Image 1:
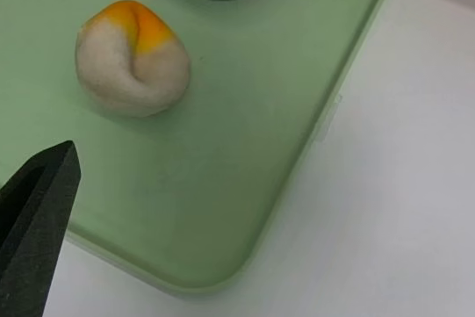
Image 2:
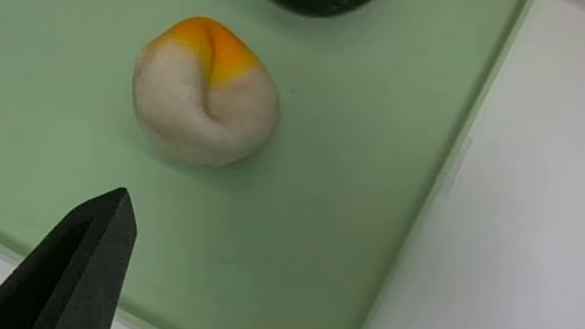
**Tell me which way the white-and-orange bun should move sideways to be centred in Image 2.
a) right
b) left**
a

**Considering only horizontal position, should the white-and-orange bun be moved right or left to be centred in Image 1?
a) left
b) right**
b

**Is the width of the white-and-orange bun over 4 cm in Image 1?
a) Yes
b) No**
a

